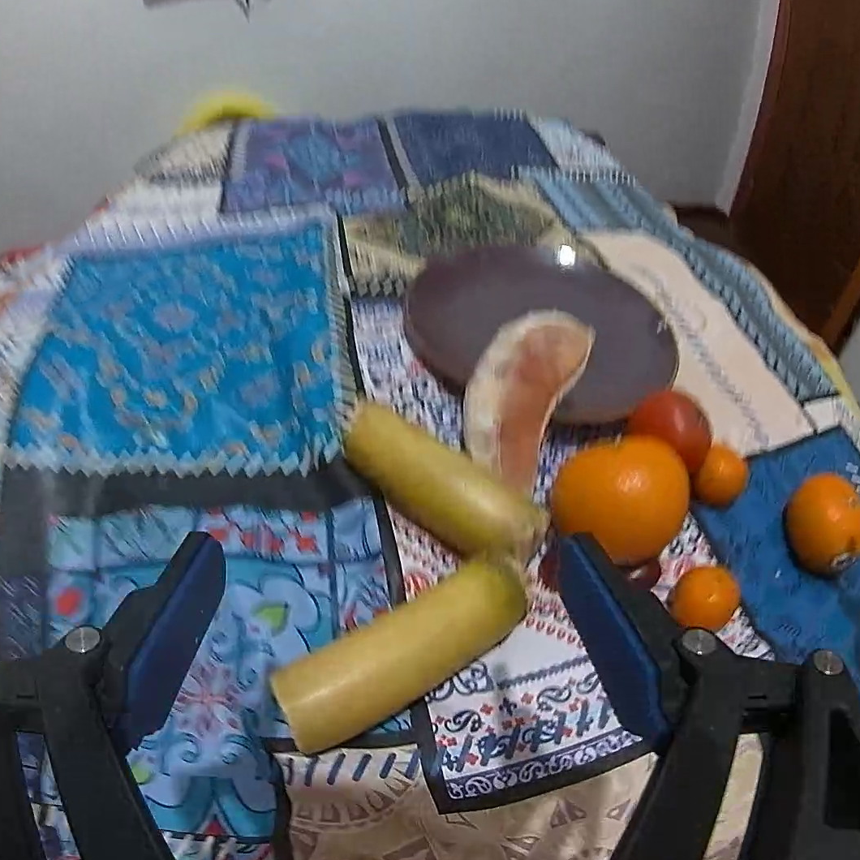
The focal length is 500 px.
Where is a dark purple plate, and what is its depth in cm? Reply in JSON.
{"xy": [461, 298], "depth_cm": 35.5}
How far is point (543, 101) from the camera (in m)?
1.351
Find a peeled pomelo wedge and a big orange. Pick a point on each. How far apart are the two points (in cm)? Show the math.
Peeled pomelo wedge: at (537, 356), depth ≈ 24.9 cm
Big orange: at (623, 492), depth ≈ 19.4 cm
Difference across the image ≈ 6.6 cm
Depth difference = 24.9 − 19.4 = 5.5 cm
Distance = √(difference across the image² + depth difference²) = √(6.6² + 5.5²) = 8.6 cm
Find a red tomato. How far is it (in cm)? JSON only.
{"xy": [672, 419], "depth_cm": 23.1}
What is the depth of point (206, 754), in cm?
15.9
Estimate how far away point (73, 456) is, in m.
0.242
